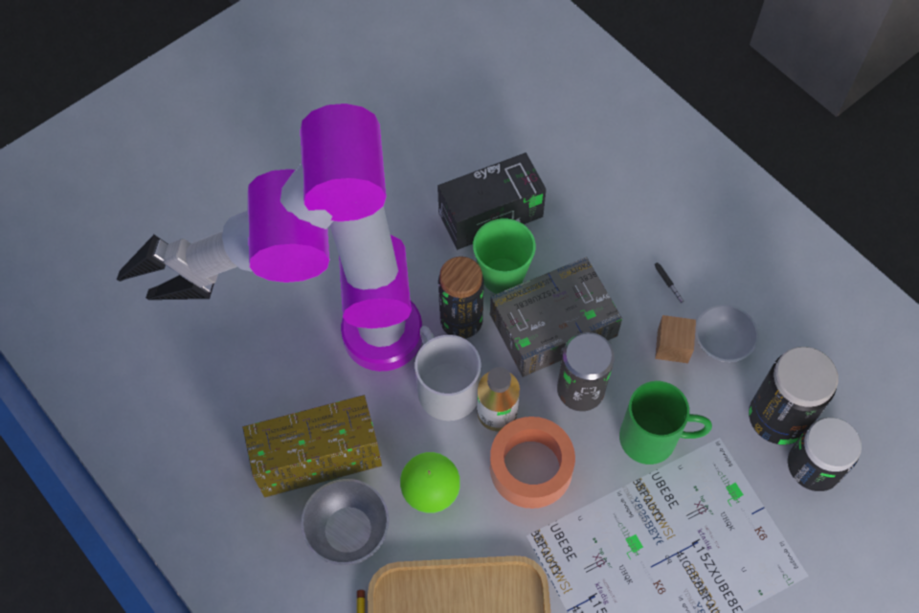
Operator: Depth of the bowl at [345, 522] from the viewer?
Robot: Approximately 1.51 m
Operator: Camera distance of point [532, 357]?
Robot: Approximately 1.56 m
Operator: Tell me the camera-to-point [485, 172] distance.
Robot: Approximately 1.66 m
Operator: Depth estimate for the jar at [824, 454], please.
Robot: Approximately 1.45 m
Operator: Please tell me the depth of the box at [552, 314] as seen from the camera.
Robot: Approximately 1.58 m
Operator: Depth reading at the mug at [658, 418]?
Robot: Approximately 1.57 m
